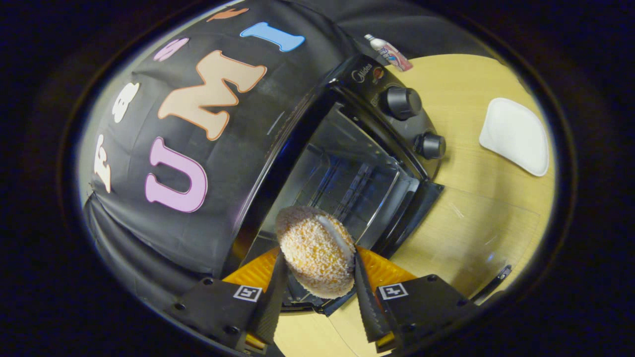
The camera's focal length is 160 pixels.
In this image, the surface at (442, 220) is behind the surface at (249, 241) by roughly 57 millimetres.
In this image, the surface at (382, 156) is behind the surface at (263, 200) by roughly 74 millimetres.
In this image, the surface at (363, 137) is behind the surface at (386, 117) by roughly 31 millimetres.
The surface at (445, 219) is at a depth of 150 millimetres.
The actual distance between the surface at (442, 220) and the surface at (263, 200) is close to 195 millimetres.
The actual distance between the surface at (382, 156) and the surface at (445, 219) is close to 119 millimetres.
